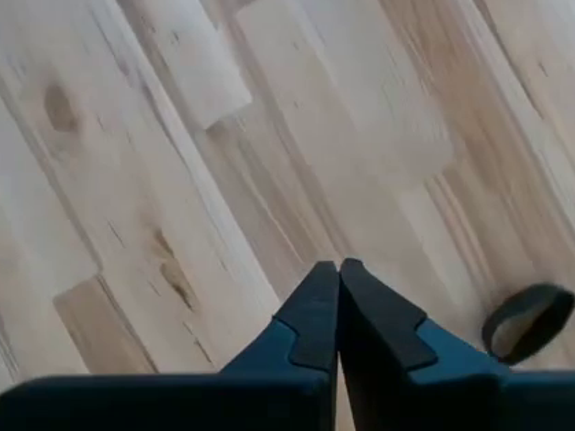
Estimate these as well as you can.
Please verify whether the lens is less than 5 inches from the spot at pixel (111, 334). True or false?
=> false
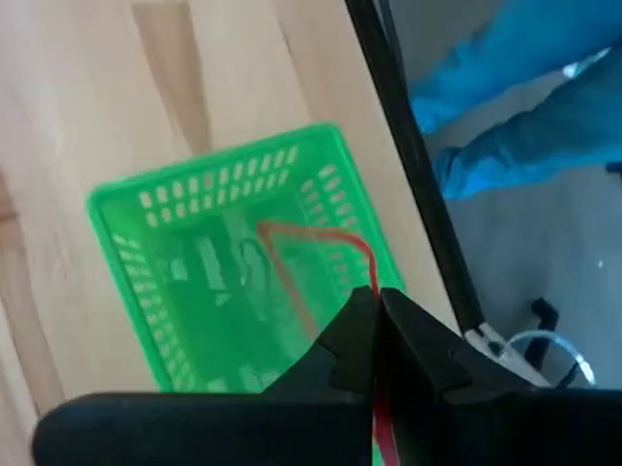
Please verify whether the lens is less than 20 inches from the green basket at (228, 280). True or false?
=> true
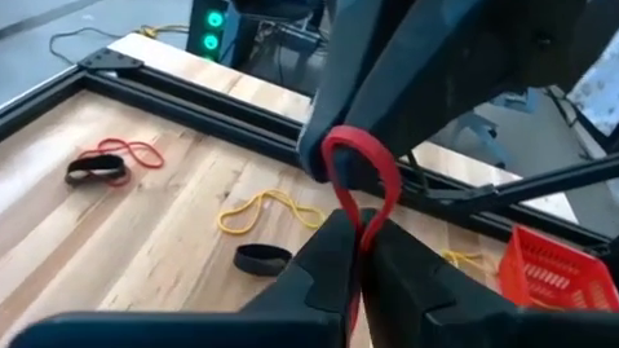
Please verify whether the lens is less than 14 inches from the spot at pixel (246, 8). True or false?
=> true
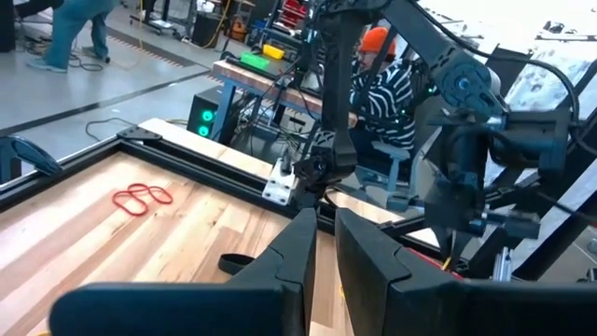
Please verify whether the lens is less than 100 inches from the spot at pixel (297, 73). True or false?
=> true
